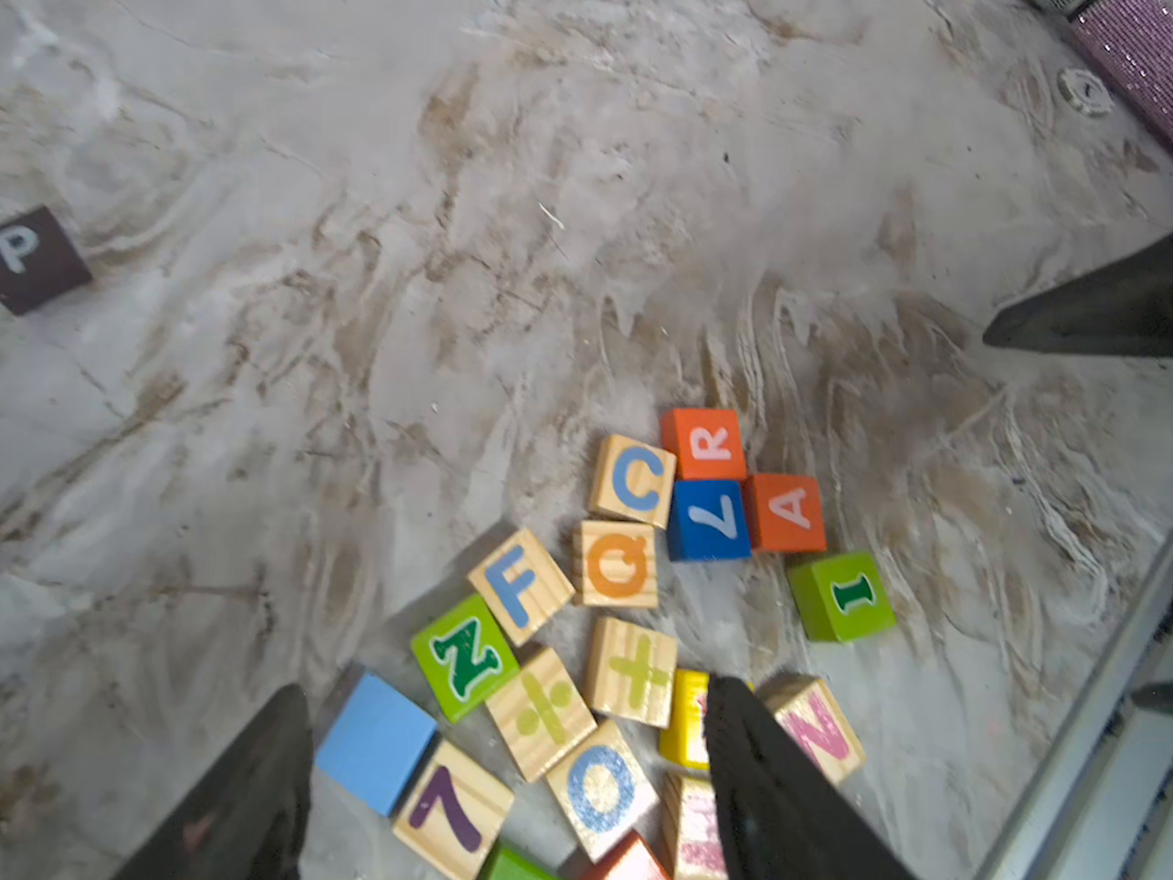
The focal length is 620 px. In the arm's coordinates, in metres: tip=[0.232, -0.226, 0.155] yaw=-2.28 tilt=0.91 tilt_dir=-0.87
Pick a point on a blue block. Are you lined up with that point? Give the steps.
Blue block: at (383, 732)
Spot straight below the gripper: (440, 685)
Error right in the image ≈ -0.018 m
Error up in the image ≈ -0.013 m
Image right, in the arm's axes = (cos(yaw), sin(yaw)) = (cos(-2.28), sin(-2.28)) = (-0.651, -0.759)
Image up, in the arm's axes = (-sin(yaw), cos(yaw)) = (0.759, -0.651)
Move = error right × image right + error up × image up = -0.018 × (-0.651, -0.759) + (-0.013) × (0.759, -0.651) = (0.002, 0.022) m
Goal = tip + move = (0.232, -0.226) + (0.002, 0.022) = (0.234, -0.204) m
Distance to move = √(0.002² + 0.022²) = 0.022 m
Lined up (within 0.02 m)? 0.022 ≥ 0.02, so no
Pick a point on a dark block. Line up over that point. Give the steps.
Dark block: at (24, 252)
Spot straight below the gripper: (440, 685)
Error right in the image ≈ -0.165 m
Error up in the image ≈ 0.139 m
Image right, in the arm's axes = (cos(yaw), sin(yaw)) = (cos(-2.28), sin(-2.28)) = (-0.651, -0.759)
Image up, in the arm's axes = (-sin(yaw), cos(yaw)) = (0.759, -0.651)
Move = error right × image right + error up × image up = -0.165 × (-0.651, -0.759) + 0.139 × (0.759, -0.651) = (0.213, 0.035) m
Goal = tip + move = (0.232, -0.226) + (0.213, 0.035) = (0.445, -0.191) m
Distance to move = √(0.213² + 0.035²) = 0.216 m
Already lined up (within 0.02 m)? 0.216 ≥ 0.02, so no
